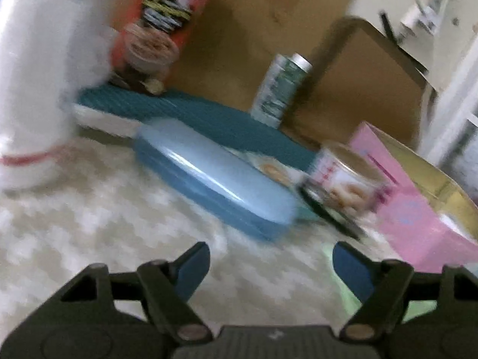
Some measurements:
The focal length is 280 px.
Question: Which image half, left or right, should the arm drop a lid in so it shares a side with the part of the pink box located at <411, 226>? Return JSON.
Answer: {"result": "right"}

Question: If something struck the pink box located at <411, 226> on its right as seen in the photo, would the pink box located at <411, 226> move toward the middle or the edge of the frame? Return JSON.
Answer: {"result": "the middle"}

